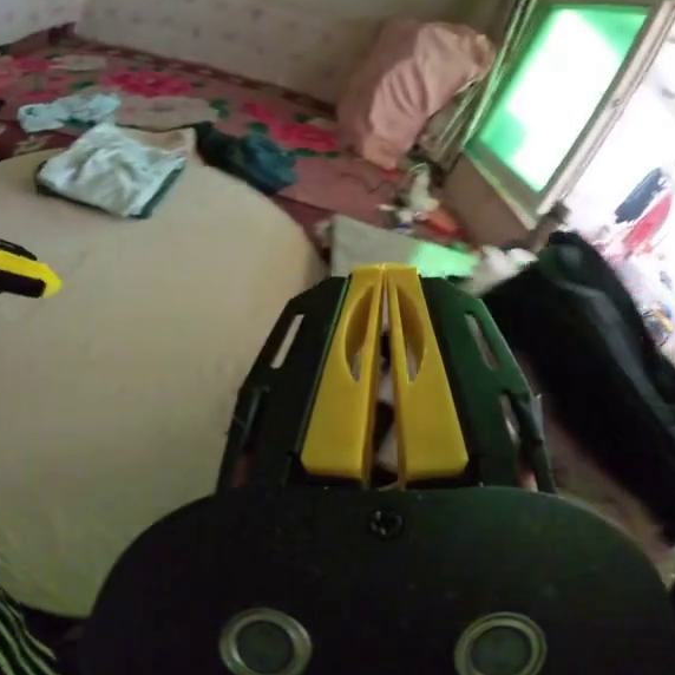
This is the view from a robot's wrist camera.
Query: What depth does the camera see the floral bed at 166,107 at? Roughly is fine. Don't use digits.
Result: Four feet
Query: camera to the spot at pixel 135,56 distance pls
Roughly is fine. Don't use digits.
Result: Five feet
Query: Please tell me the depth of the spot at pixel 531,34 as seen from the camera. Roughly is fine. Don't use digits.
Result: Four feet
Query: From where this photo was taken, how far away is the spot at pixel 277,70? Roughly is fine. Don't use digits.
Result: Six feet
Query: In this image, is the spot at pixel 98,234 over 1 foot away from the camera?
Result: Yep
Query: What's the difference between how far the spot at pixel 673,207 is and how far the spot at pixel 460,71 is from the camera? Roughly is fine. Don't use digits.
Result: Three feet
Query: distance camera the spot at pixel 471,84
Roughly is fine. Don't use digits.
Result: Four feet
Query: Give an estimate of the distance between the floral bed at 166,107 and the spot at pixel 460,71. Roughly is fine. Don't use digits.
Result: Five feet
